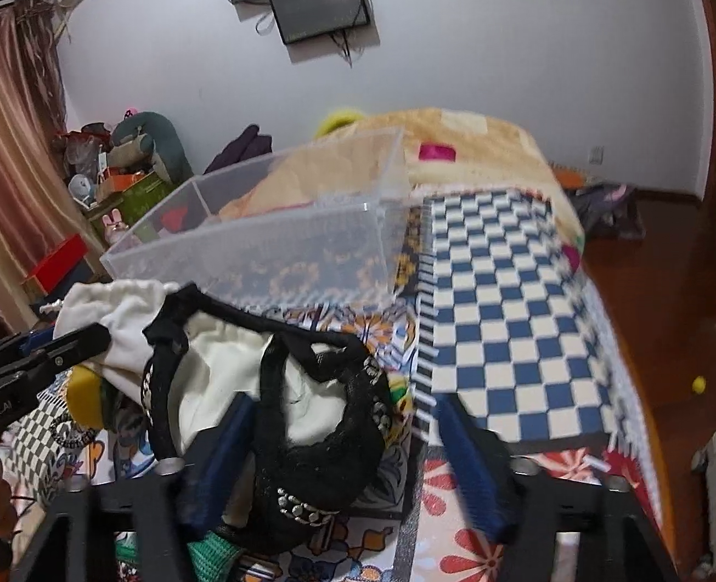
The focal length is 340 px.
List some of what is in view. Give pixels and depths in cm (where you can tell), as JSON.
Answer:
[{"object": "green cloth", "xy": [212, 557], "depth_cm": 9.4}, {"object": "clear box", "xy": [272, 233]}, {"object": "black-trimmed white bag", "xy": [294, 392], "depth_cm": 12.9}]

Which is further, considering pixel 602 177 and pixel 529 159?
pixel 602 177

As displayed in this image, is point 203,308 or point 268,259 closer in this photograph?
point 203,308

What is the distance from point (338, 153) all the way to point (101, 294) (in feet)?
0.774

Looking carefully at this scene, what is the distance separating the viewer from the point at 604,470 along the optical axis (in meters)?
0.103

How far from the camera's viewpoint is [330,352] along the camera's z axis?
123 millimetres

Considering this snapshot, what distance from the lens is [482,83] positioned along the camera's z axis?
4.110 ft

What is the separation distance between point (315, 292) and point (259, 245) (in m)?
0.049

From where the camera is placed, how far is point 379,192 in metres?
0.174

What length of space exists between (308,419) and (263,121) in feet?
5.616

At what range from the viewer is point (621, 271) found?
1.025 metres

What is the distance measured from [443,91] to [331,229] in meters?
1.486

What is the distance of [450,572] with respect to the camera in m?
0.092

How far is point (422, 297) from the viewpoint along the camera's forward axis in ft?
0.705

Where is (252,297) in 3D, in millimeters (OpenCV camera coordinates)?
(-77, 4, 240)

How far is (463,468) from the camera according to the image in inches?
3.20

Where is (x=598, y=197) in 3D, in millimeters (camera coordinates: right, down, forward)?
(980, -399, 1094)

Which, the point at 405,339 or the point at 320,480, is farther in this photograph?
the point at 405,339
